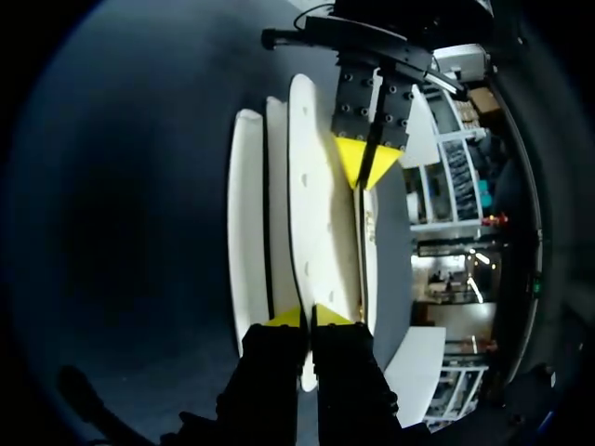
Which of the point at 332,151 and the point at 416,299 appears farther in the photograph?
the point at 416,299

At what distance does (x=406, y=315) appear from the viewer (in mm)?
545

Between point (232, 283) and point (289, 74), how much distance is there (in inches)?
9.40

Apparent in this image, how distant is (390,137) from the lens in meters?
0.118

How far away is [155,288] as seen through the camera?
0.082 meters

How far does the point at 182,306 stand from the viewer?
9.4 centimetres

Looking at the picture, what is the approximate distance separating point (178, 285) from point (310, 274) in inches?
3.08

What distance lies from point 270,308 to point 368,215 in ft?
0.359

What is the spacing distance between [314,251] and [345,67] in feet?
0.396

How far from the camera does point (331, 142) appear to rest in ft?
0.476

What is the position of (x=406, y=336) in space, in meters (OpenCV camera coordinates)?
(0.330, 0.352, 0.525)

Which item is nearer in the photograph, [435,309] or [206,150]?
[206,150]

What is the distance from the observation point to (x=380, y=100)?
10.9 cm

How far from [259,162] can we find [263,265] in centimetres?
7.7

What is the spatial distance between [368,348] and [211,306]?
0.095 m

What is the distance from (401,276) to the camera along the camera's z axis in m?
0.480

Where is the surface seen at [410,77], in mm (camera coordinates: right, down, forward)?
(68, -102, 87)

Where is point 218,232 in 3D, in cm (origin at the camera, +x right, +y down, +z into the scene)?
(-5.8, 0.1, 11.8)

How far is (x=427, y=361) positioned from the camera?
355 millimetres

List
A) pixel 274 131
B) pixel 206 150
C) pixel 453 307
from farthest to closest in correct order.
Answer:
pixel 453 307, pixel 274 131, pixel 206 150

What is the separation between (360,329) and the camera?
78mm

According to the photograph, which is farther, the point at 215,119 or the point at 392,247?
the point at 392,247

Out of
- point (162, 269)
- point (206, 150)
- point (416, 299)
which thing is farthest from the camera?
point (416, 299)
